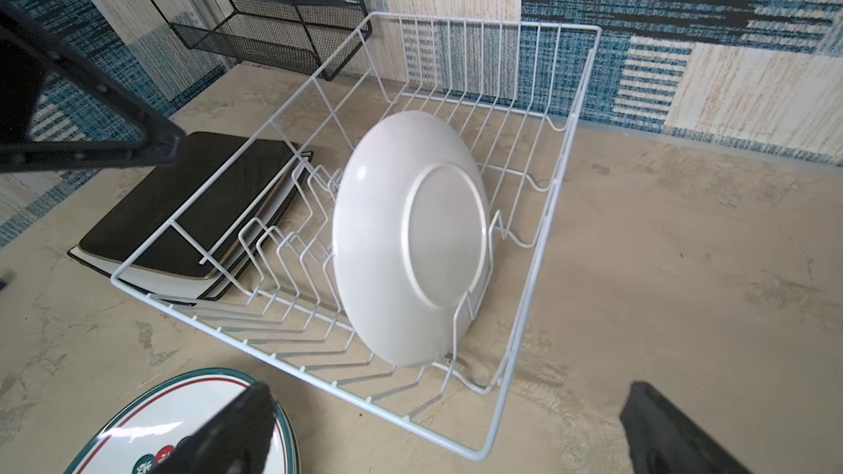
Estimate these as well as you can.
Given the gripper's current pointing direction, how far ahead of the fingertips is the round white plate at (410, 211)? Tell me briefly.
=> Close to 16.7 centimetres.
Sideways distance, fingertips to the round white plate at (410, 211)? Tell me briefly.
=> About 2.5 centimetres to the left.
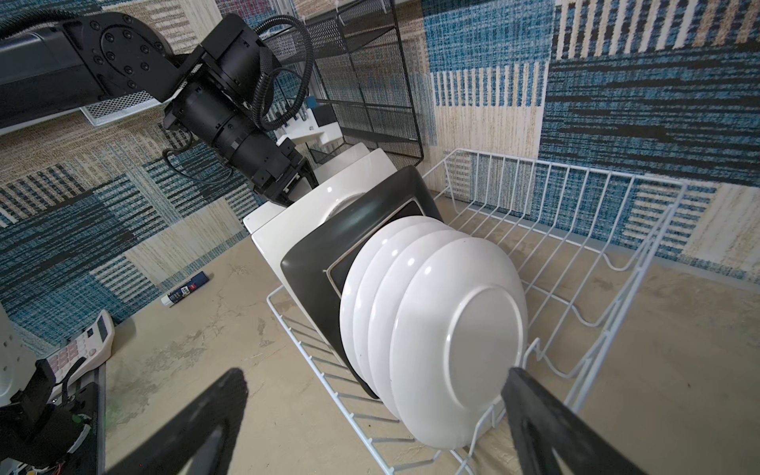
Given the gripper's current pointing direction, how far ahead of the fingertips is the black plate at (318, 261)? Tell me briefly.
=> Close to 17.3 centimetres.
Sideways distance, fingertips to the black plate at (318, 261)? Tell me briefly.
=> About 5.6 centimetres to the left.
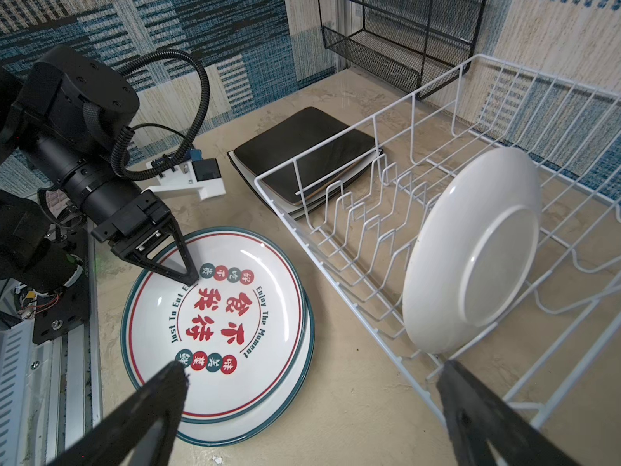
Given the gripper's current pointing direction, how far ahead of the fingertips is the plain white round plate at (233, 431)? Tell me briefly.
=> Close to 8.5 centimetres.
Sideways distance, fingertips to the plain white round plate at (233, 431)? Tell me briefly.
=> About 7.7 centimetres to the left.
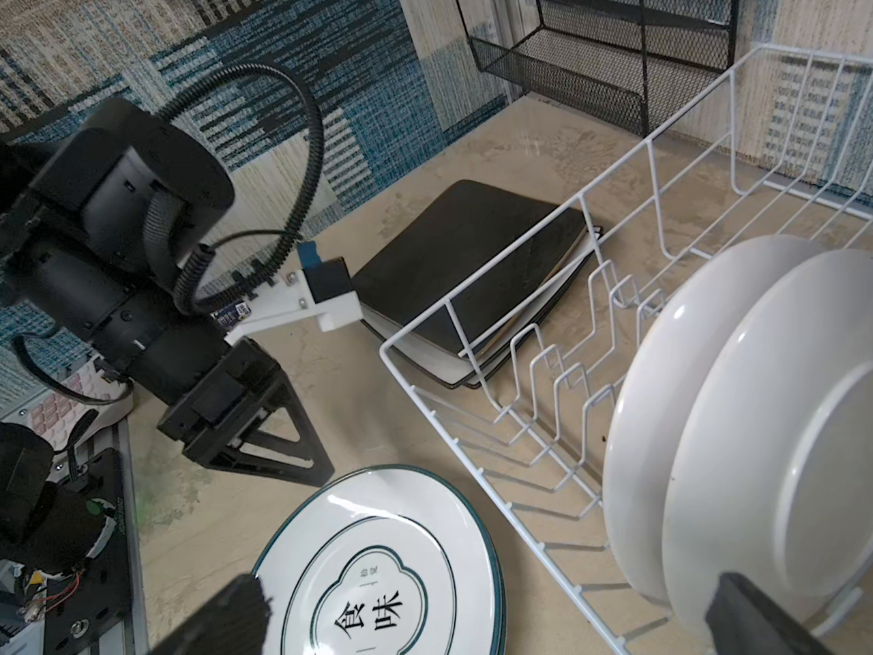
Given the gripper's current pointing direction, how far ahead of the fingertips is the round white plate at (689, 333)? Tell me briefly.
=> Close to 11.6 centimetres.
Sideways distance, fingertips to the larger plate at (376, 569)? Tell me briefly.
=> About 8.2 centimetres to the left.
